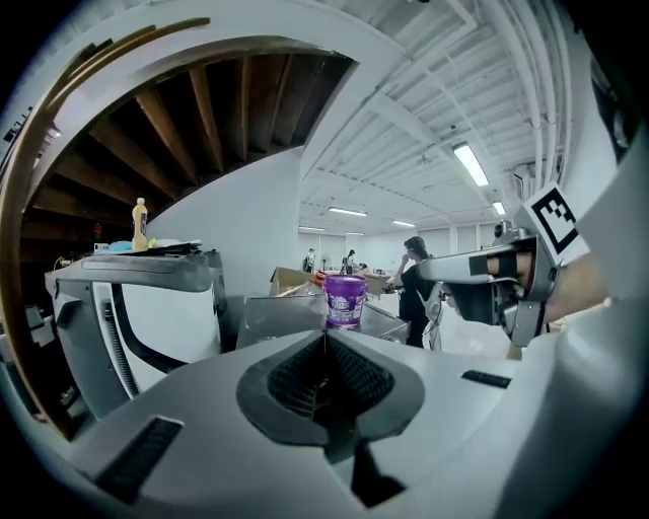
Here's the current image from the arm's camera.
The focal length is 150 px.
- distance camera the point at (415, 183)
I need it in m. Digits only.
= 2.73
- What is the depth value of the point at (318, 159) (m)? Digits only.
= 1.90
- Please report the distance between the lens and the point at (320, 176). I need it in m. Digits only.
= 2.58
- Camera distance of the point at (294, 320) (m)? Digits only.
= 0.56
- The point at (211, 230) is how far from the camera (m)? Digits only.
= 1.37
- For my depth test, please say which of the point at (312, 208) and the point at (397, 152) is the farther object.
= point at (312, 208)
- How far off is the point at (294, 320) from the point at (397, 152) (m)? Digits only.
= 2.55
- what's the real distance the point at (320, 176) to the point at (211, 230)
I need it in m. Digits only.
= 2.02
